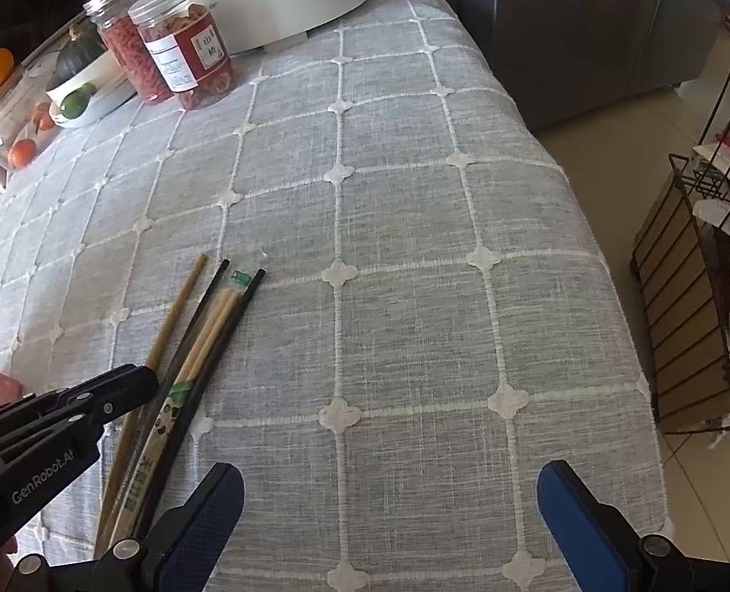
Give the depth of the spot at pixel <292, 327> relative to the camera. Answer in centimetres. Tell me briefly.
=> 18.5 cm or so.
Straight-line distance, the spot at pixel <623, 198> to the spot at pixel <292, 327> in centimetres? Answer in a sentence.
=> It's about 60.7 cm.
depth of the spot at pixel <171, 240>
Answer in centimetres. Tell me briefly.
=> About 23.1 cm from the camera.
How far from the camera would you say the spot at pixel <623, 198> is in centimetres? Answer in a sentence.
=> The spot at pixel <623, 198> sits about 53.8 cm away.
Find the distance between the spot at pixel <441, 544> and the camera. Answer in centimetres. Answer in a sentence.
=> I'd say 12.8 cm.
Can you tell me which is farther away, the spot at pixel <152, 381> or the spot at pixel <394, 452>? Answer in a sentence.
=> My answer is the spot at pixel <152, 381>.
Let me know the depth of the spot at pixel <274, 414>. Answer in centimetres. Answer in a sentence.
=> I'd estimate 16.7 cm.
